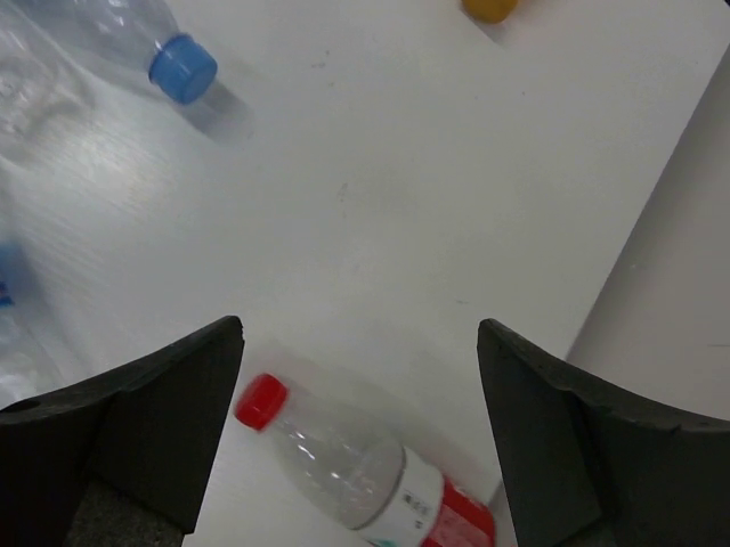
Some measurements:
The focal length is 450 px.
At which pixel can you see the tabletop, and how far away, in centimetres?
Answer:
399,205, 32.3 cm
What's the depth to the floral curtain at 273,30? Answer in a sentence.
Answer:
I can't tell, because I don't see any floral curtain.
